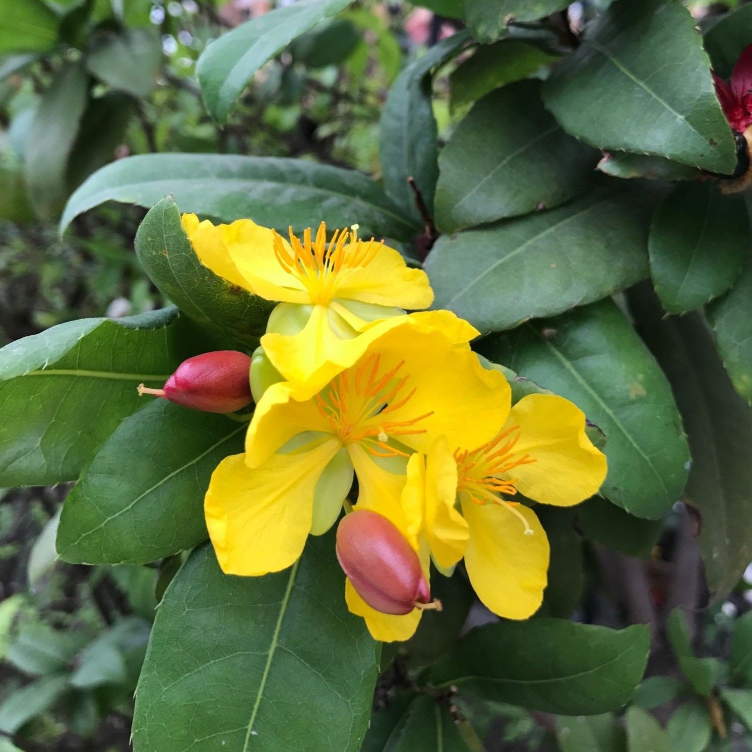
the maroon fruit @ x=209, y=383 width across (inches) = 0.3
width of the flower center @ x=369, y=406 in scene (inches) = 0.5
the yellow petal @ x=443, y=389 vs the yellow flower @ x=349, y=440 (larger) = yellow flower
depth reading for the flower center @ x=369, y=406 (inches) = 4.9
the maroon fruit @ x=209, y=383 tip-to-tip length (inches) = 0.6
